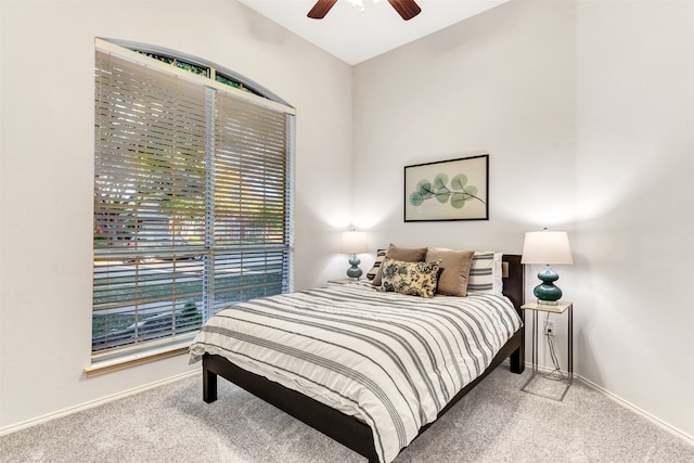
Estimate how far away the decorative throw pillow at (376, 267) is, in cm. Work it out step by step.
Edges: (383, 249), (369, 280)
Physical span ≈ 35.3 cm
Span in the image = √((383 - 369)² + (280 - 249)²) = 34 px
Focal length ≈ 340 px
Distance from the camera = focal length · physical span / span in the image = 340 · 35.3 / 34 = 353.0 cm
